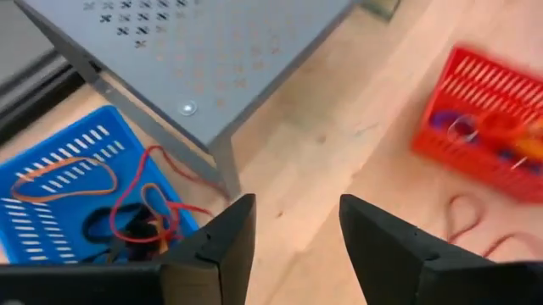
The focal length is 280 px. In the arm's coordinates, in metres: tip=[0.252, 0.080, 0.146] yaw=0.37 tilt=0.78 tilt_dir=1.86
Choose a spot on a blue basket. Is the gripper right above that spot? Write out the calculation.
Blue basket: at (40, 225)
Spot straight below the gripper: (271, 246)
Error right in the image ≈ -0.195 m
Error up in the image ≈ 0.012 m
Image right, in the arm's axes = (cos(yaw), sin(yaw)) = (cos(0.37), sin(0.37)) = (0.932, 0.362)
Image up, in the arm's axes = (-sin(yaw), cos(yaw)) = (-0.362, 0.932)
Move = error right × image right + error up × image up = -0.195 × (0.932, 0.362) + 0.012 × (-0.362, 0.932) = (-0.186, -0.059) m
Goal = tip + move = (0.252, 0.080) + (-0.186, -0.059) = (0.066, 0.021) m
Length of the move = √((-0.186)² + (-0.059)²) = 0.195 m
Lined up (within 0.02 m)? 0.195 ≥ 0.02, so no
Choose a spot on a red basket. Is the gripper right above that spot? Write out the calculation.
Red basket: at (481, 87)
Spot straight below the gripper: (271, 246)
Error right in the image ≈ 0.220 m
Error up in the image ≈ 0.157 m
Image right, in the arm's axes = (cos(yaw), sin(yaw)) = (cos(0.37), sin(0.37)) = (0.932, 0.362)
Image up, in the arm's axes = (-sin(yaw), cos(yaw)) = (-0.362, 0.932)
Move = error right × image right + error up × image up = 0.220 × (0.932, 0.362) + 0.157 × (-0.362, 0.932) = (0.148, 0.226) m
Goal = tip + move = (0.252, 0.080) + (0.148, 0.226) = (0.400, 0.306) m
Length of the move = √(0.148² + 0.226²) = 0.270 m
Lined up (within 0.02 m)? 0.270 ≥ 0.02, so no
